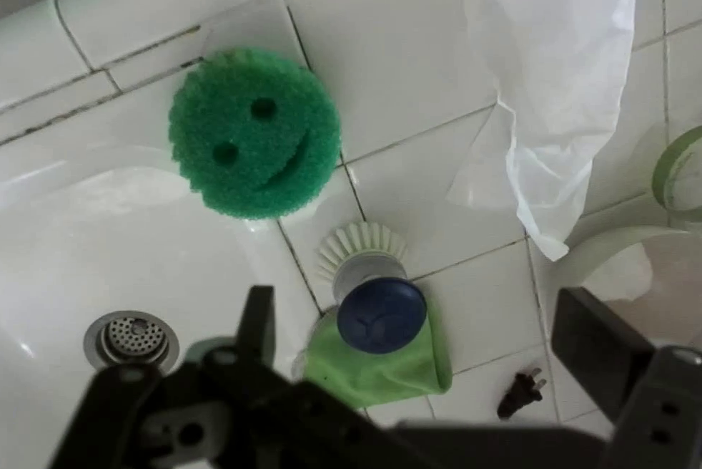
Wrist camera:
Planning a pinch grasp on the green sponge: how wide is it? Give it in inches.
3.7
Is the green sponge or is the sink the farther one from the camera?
sink
